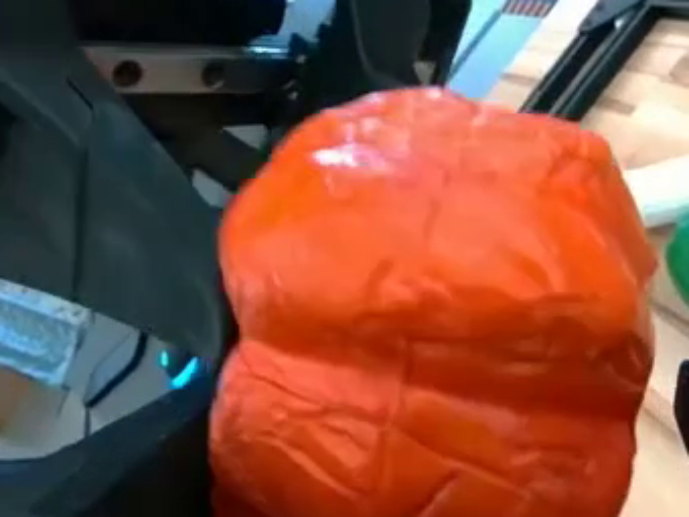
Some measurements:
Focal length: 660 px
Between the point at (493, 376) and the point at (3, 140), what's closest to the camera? the point at (493, 376)
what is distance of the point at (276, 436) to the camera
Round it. approx. 7 centimetres
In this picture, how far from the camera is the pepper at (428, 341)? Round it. approx. 7 centimetres
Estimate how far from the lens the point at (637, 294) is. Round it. approx. 7 centimetres
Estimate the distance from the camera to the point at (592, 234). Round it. approx. 7 centimetres
